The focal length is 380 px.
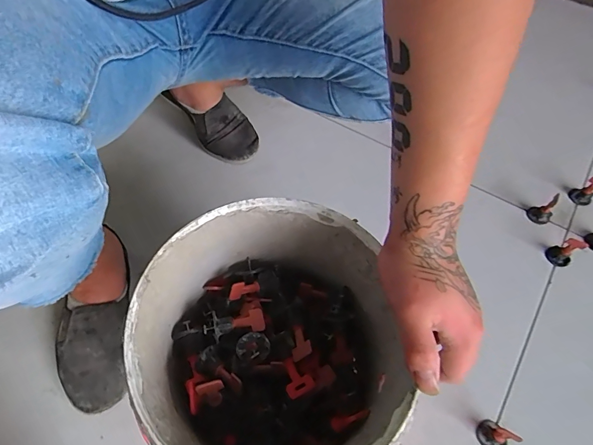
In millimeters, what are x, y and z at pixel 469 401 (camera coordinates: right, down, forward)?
(219, 229, 513)

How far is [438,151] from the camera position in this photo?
0.261 meters

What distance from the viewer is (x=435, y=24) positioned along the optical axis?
0.732 ft

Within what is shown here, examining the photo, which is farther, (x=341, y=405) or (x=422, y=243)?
(x=341, y=405)

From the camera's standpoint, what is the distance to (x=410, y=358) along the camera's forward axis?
28.3cm

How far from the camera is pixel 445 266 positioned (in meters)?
0.297

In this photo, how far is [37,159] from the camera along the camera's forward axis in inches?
6.48

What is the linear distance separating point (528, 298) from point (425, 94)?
50.1cm

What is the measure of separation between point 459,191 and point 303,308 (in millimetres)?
216

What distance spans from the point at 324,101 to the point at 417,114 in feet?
0.776

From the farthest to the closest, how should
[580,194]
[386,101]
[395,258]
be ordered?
[580,194], [386,101], [395,258]

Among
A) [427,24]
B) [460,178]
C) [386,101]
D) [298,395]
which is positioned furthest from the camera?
[386,101]

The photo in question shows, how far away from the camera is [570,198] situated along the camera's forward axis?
672mm

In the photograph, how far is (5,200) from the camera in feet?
0.479

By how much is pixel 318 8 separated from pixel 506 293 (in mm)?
522

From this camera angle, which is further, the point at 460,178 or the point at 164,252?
the point at 164,252

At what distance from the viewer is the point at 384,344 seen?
1.249 feet

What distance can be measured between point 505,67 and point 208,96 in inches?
18.75

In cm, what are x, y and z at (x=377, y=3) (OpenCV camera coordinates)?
(7.5, -20.5, 36.8)

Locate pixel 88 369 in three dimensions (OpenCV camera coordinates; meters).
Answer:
(-0.263, 0.186, 0.465)

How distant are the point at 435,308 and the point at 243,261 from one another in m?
0.238

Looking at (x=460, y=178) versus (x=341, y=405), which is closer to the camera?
(x=460, y=178)

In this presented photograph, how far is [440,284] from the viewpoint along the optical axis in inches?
11.38
